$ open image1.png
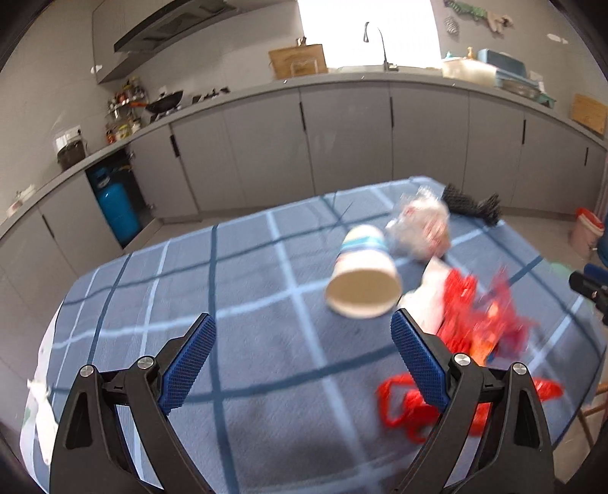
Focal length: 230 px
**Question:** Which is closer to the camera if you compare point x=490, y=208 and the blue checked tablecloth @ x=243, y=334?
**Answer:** the blue checked tablecloth @ x=243, y=334

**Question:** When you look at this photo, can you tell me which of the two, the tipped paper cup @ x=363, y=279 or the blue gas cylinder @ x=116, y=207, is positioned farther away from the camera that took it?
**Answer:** the blue gas cylinder

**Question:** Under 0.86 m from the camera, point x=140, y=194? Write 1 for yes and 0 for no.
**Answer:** 0

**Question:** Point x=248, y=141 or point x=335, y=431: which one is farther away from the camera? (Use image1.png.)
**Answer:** point x=248, y=141

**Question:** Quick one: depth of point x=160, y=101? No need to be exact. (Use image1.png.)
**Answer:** approx. 1.16 m

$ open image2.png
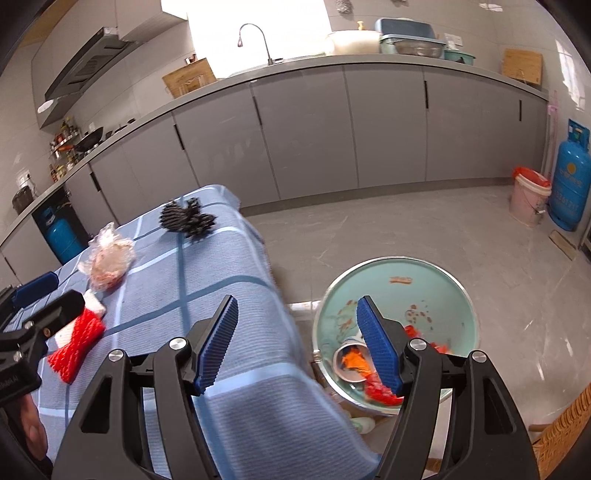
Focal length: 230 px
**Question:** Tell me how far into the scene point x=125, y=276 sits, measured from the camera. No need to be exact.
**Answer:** approx. 0.26 m

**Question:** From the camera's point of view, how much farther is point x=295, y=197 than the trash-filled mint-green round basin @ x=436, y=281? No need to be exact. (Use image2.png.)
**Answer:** approx. 0.91 m

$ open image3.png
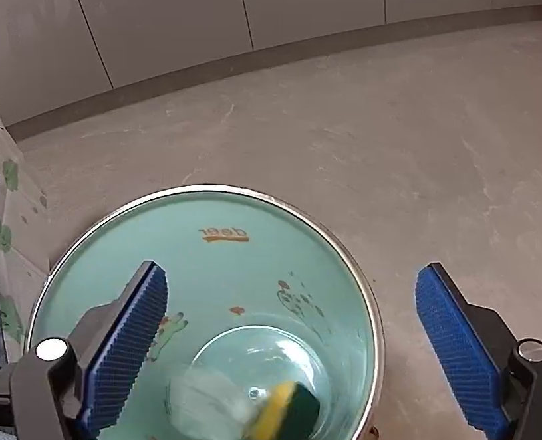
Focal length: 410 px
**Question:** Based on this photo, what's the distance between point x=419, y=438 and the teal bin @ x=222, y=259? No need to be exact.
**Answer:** approx. 0.39 m

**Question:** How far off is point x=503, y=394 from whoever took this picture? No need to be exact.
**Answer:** approx. 0.06 m

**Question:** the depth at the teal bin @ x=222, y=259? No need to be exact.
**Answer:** approx. 0.33 m

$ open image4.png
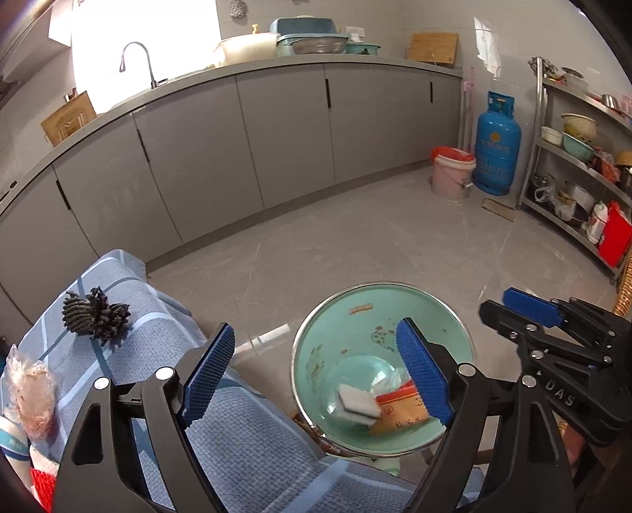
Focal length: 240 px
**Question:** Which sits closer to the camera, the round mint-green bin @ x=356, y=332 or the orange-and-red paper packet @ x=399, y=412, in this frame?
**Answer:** the orange-and-red paper packet

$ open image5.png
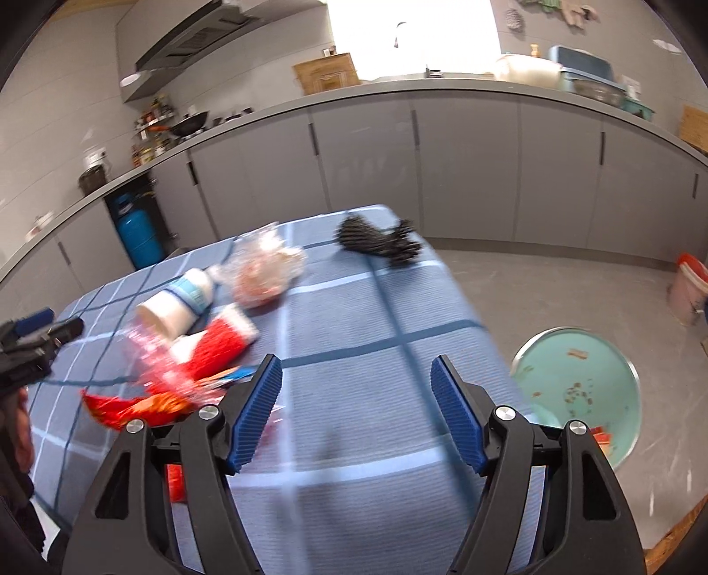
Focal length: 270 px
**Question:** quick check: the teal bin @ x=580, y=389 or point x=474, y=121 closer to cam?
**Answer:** the teal bin @ x=580, y=389

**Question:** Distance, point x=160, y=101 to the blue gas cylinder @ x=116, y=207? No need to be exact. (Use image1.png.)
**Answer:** approx. 0.80 m

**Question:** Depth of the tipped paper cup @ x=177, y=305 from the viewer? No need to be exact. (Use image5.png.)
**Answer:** approx. 0.25 m

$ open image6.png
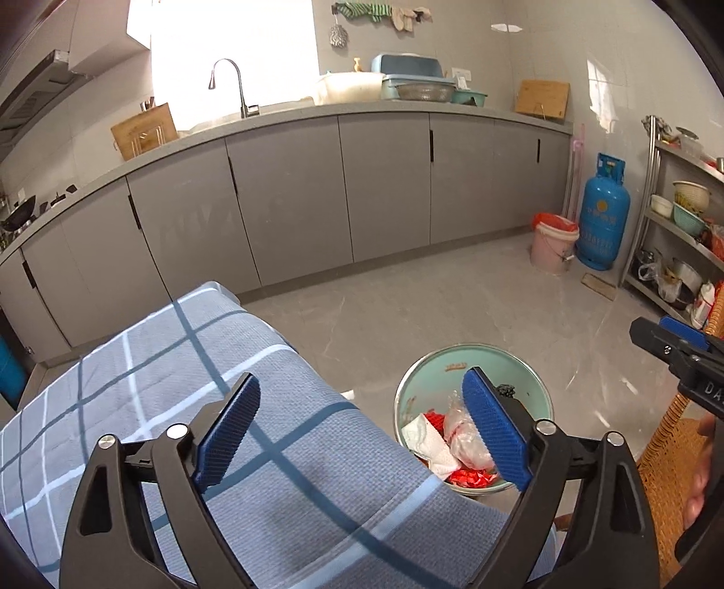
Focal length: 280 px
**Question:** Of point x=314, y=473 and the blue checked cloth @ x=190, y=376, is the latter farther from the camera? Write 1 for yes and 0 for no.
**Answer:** 1

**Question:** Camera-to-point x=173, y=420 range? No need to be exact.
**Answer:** approx. 0.21 m

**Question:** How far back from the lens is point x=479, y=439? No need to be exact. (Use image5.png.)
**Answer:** approx. 0.07 m

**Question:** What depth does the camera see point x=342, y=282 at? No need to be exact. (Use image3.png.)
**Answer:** approx. 0.23 m

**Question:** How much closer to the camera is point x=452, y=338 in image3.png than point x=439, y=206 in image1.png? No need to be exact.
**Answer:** 0.17 m

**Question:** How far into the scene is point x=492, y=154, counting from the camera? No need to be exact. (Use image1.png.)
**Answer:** approx. 0.86 m

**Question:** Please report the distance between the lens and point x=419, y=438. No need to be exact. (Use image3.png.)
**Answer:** approx. 0.48 m

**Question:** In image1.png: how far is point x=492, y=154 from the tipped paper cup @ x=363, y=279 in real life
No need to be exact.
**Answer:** approx. 1.29 m

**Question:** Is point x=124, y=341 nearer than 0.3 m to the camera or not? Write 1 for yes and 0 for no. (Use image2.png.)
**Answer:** 1

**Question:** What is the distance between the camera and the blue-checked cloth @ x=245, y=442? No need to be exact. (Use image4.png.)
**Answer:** approx. 0.11 m

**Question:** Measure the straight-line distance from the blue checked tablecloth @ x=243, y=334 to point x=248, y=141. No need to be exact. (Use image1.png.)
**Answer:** approx. 1.14 m

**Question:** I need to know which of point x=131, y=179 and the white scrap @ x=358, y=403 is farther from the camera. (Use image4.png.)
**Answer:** point x=131, y=179

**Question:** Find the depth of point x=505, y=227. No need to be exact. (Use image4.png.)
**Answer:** approx. 0.99 m

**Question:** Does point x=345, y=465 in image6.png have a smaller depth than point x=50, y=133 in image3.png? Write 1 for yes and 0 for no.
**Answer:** 1

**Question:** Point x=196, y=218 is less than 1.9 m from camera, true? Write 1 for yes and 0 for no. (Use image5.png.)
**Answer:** 1

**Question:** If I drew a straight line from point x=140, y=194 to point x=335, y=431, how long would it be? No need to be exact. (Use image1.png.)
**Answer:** approx. 1.97 m

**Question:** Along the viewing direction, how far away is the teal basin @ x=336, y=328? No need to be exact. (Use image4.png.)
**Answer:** approx. 0.34 m

